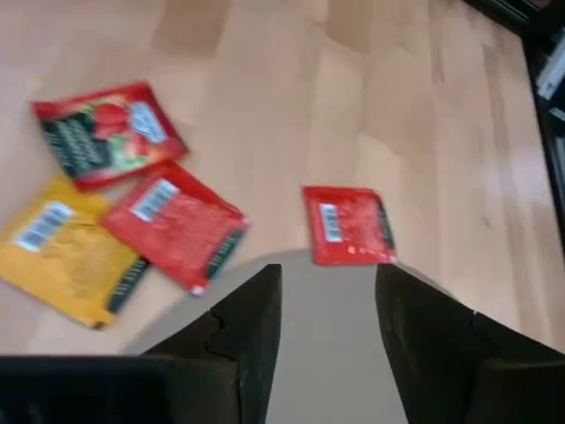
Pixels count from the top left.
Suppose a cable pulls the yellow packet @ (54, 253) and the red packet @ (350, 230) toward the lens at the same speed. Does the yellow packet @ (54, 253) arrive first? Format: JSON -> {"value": "yes"}
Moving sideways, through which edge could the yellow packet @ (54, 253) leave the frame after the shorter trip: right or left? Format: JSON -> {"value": "left"}
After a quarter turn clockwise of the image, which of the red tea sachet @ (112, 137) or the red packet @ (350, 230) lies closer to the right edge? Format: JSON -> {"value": "the red tea sachet"}
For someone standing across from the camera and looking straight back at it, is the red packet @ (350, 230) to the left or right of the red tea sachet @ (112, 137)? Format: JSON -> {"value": "left"}
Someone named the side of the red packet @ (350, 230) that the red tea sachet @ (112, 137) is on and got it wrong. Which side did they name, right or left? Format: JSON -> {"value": "right"}
